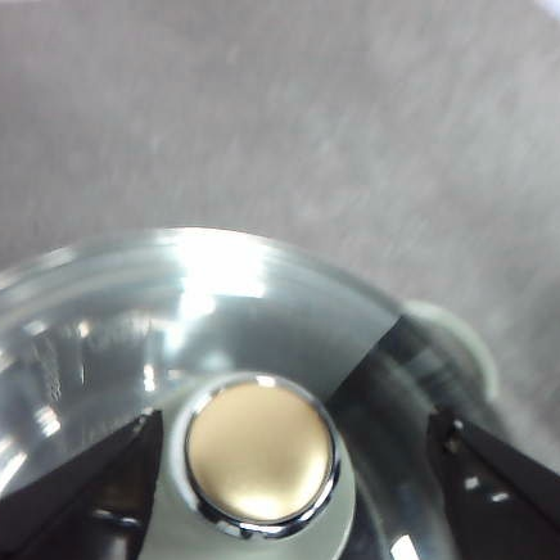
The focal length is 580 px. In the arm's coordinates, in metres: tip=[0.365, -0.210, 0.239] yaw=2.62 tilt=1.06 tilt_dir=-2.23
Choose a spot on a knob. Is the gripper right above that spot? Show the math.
Knob: pixel (260, 452)
Where the gripper would land: (272, 476)
Gap right in the image ≈ -0.003 m
Gap up in the image ≈ 0.006 m
Image right, in the arm's axes = (cos(yaw), sin(yaw)) = (cos(2.62), sin(2.62)) = (-0.867, 0.498)
Image up, in the arm's axes = (-sin(yaw), cos(yaw)) = (-0.498, -0.867)
Move = gap right · image right + gap up · image up = -0.003 · (-0.867, 0.498) + 0.006 · (-0.498, -0.867) = (0.000, -0.007) m
New position = tip + move = (0.365, -0.210) + (0.000, -0.007) = (0.365, -0.217) m
Length of the move = √(0.000² + (-0.007)²) = 0.007 m
Lined up (within 0.02 m)? 0.007 < 0.02, so yes
